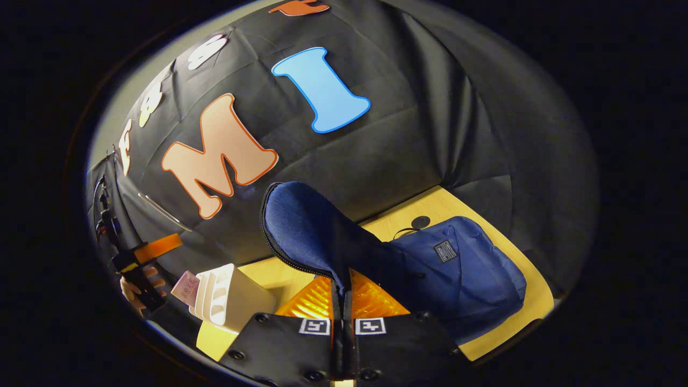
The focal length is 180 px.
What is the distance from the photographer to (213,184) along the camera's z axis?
399 millimetres

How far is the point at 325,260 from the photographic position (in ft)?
0.37

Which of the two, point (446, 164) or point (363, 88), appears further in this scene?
point (446, 164)

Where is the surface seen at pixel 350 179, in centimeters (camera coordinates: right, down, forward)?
(1.6, -5.7, 44.7)

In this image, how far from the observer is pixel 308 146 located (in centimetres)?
39.0

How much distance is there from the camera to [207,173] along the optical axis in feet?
1.24

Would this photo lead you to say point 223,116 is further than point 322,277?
Yes

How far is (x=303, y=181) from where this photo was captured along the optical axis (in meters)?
0.44

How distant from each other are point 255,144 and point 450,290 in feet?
1.73

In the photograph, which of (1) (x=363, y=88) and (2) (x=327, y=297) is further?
(1) (x=363, y=88)

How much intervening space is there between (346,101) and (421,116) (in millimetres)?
201

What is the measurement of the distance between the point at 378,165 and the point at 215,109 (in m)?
0.49

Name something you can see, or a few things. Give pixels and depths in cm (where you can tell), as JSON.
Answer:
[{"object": "blue schoolbag", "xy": [457, 268]}, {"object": "pink book", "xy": [185, 290]}, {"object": "small black round disc", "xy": [420, 221], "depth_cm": 43.1}]

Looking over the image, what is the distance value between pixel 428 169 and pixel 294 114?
15.97 inches

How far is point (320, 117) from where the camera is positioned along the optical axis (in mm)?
360

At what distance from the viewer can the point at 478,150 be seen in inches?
15.57

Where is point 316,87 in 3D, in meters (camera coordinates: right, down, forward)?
(-0.065, -0.298, 0.324)

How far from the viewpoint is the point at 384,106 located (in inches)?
14.03
